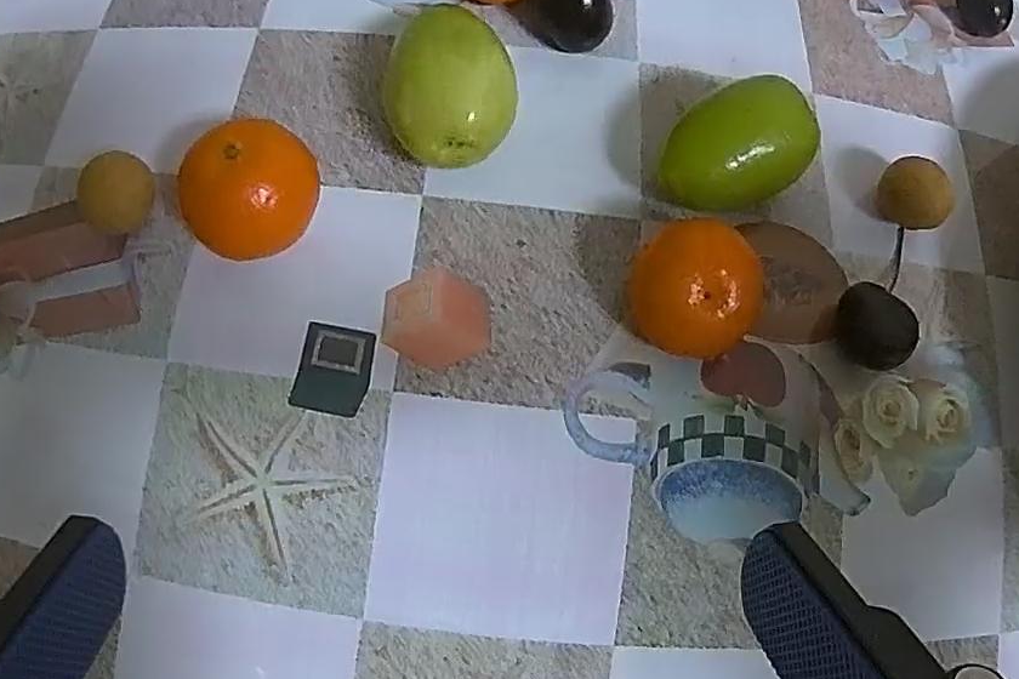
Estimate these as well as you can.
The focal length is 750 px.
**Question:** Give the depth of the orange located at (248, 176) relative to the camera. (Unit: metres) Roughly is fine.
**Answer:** Depth: 0.19 metres.

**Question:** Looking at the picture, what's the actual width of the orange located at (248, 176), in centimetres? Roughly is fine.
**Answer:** I'd say 4 centimetres.

